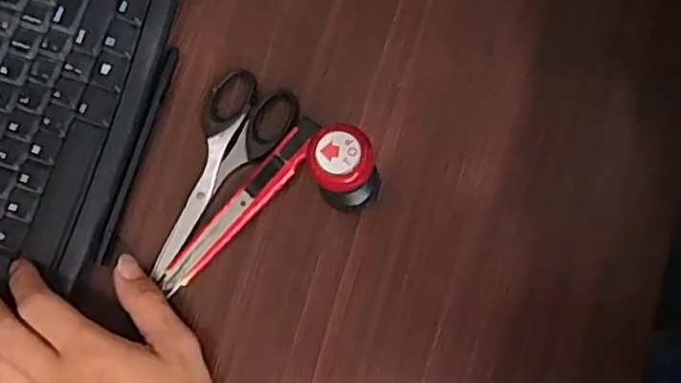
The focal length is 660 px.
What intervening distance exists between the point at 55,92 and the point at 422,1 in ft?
0.80

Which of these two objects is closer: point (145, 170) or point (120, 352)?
point (120, 352)

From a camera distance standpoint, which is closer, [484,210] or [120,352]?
[120,352]

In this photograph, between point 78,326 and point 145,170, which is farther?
point 145,170

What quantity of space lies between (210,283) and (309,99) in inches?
5.22

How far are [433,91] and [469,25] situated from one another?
5.4 cm

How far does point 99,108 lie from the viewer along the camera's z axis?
421 millimetres

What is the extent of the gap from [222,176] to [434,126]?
13.8 cm

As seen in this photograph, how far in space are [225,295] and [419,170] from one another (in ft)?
0.47

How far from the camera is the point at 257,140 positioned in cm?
42.4

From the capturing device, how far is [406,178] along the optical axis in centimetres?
40.9

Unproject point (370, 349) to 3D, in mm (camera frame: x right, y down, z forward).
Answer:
(18, 95, 401)

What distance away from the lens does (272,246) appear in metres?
0.41

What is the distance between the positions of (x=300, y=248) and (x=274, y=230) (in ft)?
0.06

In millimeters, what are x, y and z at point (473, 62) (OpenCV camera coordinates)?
(88, -84, 434)

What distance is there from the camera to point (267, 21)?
0.44m

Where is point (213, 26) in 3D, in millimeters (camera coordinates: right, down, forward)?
(-84, -110, 440)

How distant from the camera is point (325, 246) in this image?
409 millimetres

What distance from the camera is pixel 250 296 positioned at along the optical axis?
0.41 meters

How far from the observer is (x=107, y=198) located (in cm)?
42.1

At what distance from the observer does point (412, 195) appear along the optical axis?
40.9 cm
